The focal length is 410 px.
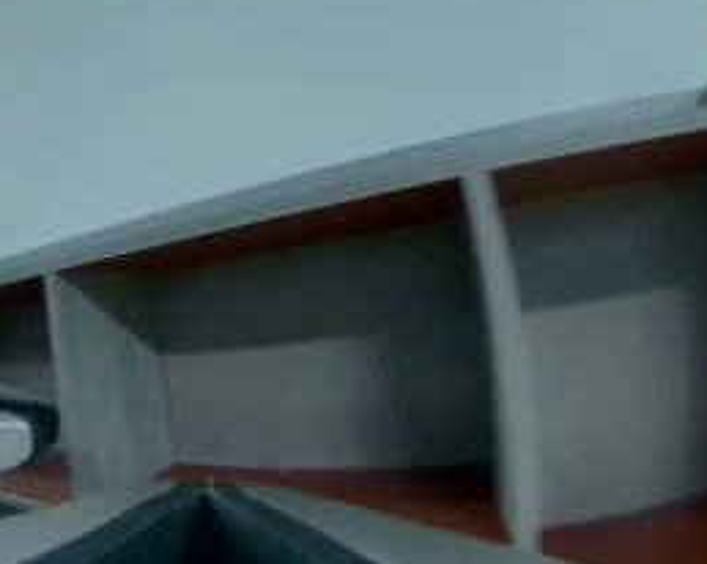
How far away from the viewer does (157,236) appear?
0.259 metres

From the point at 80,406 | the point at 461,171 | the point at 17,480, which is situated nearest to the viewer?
the point at 461,171

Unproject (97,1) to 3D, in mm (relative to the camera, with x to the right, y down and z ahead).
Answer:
(-324, -394, 419)

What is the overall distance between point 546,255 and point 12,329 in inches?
24.29

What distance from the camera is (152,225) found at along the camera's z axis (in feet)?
1.172

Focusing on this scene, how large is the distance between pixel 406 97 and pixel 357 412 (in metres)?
0.279

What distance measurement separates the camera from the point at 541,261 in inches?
13.43

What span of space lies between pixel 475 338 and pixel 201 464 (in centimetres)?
28.2

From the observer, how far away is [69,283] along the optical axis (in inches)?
10.86

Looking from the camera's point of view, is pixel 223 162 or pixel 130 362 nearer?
pixel 130 362

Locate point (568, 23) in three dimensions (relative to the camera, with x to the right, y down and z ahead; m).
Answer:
(0.207, -0.224, 0.340)

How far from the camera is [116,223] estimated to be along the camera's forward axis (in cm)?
41.0

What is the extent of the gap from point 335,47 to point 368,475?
389 mm

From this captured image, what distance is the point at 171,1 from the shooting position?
1.313ft

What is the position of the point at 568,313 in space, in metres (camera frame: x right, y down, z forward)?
(0.173, 0.025, 0.336)

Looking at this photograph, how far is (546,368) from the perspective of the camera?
338mm

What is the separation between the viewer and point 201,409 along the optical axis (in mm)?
380

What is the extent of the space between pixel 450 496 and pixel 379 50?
375 millimetres

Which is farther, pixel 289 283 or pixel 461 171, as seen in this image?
pixel 289 283

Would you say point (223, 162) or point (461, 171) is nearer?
point (461, 171)

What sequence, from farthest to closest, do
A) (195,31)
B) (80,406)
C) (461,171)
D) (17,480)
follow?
(195,31)
(17,480)
(80,406)
(461,171)

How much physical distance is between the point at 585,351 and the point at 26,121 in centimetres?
70.9

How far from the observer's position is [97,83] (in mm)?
417
